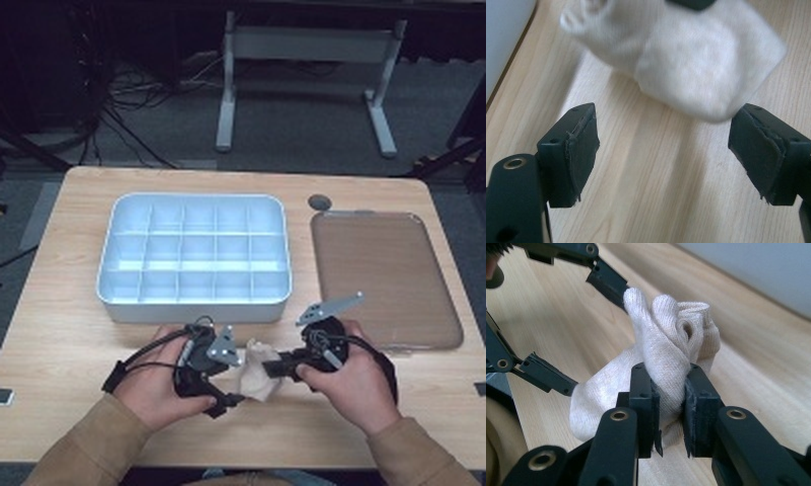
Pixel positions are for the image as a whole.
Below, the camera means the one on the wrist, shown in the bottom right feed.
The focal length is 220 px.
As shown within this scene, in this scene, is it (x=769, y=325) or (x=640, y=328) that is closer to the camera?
(x=640, y=328)

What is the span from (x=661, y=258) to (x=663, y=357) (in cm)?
16.3

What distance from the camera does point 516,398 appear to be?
212mm

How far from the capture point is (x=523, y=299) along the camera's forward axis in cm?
27.4

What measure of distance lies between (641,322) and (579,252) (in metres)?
0.07

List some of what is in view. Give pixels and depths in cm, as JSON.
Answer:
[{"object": "cream sock", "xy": [655, 360], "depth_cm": 8.8}]

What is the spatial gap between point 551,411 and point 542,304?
0.443 feet

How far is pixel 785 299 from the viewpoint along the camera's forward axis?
0.14m

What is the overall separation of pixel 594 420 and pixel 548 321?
0.597 feet

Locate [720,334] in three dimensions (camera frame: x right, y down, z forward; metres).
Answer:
(0.052, -0.022, 0.162)

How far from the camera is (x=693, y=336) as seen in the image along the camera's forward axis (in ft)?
0.31

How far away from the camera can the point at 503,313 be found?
0.911 feet

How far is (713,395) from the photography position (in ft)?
0.23

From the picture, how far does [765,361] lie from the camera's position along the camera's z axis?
144mm

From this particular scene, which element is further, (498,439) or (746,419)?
(498,439)

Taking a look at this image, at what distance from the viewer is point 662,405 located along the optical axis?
0.09m

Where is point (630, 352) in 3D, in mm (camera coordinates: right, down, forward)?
(-9, -6, 107)

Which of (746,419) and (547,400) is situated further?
(547,400)
